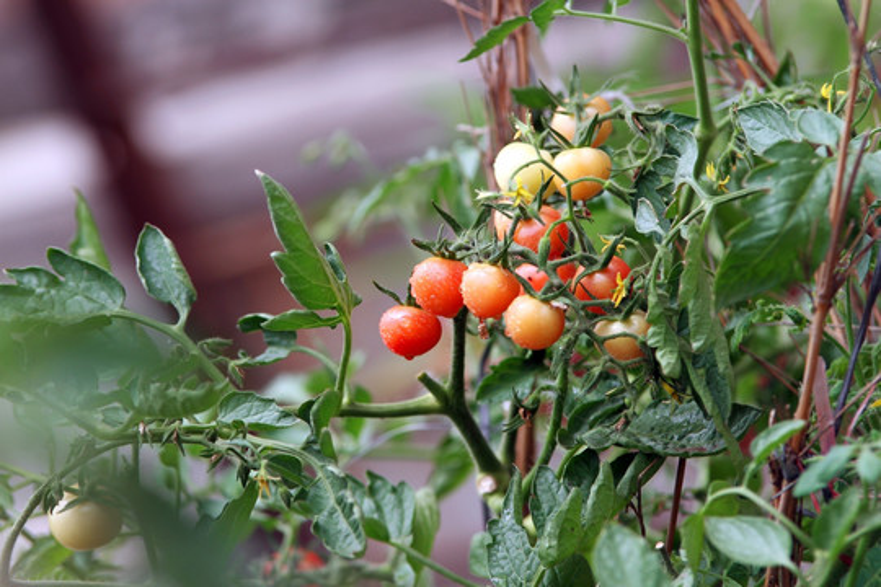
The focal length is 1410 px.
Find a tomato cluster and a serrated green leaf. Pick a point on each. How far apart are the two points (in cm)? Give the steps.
Tomato cluster: at (531, 250), depth ≈ 51.2 cm
Serrated green leaf: at (672, 431), depth ≈ 50.4 cm
Gap in the image plane ≈ 8.2 cm
Depth gap = 51.2 - 50.4 = 0.8 cm
Distance = √(gap in the image plane² + depth gap²) = √(8.2² + 0.8²) = 8.2 cm
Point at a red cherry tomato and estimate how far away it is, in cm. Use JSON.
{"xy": [410, 330], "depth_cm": 53.7}
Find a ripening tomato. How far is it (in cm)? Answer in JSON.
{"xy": [534, 230], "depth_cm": 51.6}
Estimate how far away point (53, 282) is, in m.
0.517
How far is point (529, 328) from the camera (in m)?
0.496
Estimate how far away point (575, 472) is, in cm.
53.5
